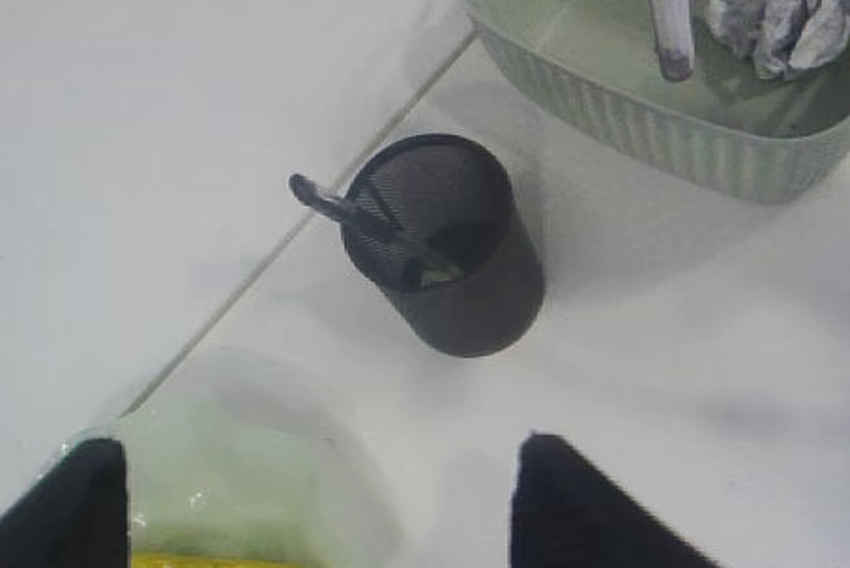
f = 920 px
Prompt: Report the distance the pale green plate at (264, 462) lies ahead of the fingertips along the gripper's heading. I need it in cm.
Response: approx. 31.2 centimeters

Prompt: Determine the left-right offset of the pale green plate at (264, 462) from the fingertips. I need it in cm.
Response: 2.3 centimeters left

